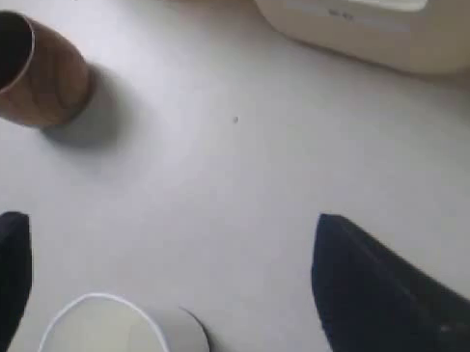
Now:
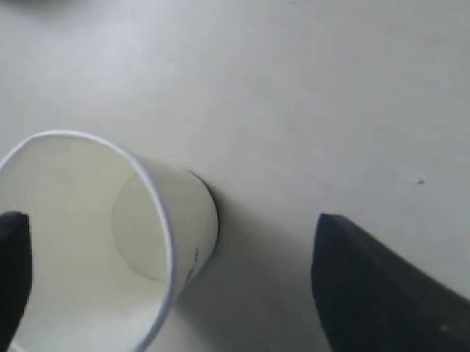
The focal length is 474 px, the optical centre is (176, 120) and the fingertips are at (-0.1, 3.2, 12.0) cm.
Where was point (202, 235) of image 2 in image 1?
out of view
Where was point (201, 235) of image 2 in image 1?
out of view
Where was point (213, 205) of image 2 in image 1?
[206, 343]
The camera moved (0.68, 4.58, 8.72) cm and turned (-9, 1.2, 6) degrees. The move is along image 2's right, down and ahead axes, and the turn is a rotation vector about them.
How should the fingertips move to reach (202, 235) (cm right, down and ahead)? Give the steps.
Same point in image 1: out of view, so can't triangulate
Depth by eye ≈ 18.2 cm
Right of the camera = (x - centre x) · depth / focal length = (202 - 176) · 18.2 / 474 = 1.0 cm
Down from the camera = (y - centre y) · depth / focal length = (235 - 120) · 18.2 / 474 = 4.4 cm
Offset = (right, down, depth) - fingertips = (1.0, 4.4, 18.2) - (-0.1, 3.2, 12.0) = (1.1, 1.2, 6.2) cm
Between the fingers? no
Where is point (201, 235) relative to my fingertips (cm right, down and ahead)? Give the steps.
Same point in image 1: out of view, so can't triangulate
Depth by eye ≈ 18.0 cm
Right of the camera = (x - centre x) · depth / focal length = (201 - 176) · 18.0 / 474 = 0.9 cm
Down from the camera = (y - centre y) · depth / focal length = (235 - 120) · 18.0 / 474 = 4.4 cm
Offset = (right, down, depth) - fingertips = (0.9, 4.4, 18.0) - (-0.1, 3.2, 12.0) = (1.0, 1.2, 6.0) cm
Between the fingers? no
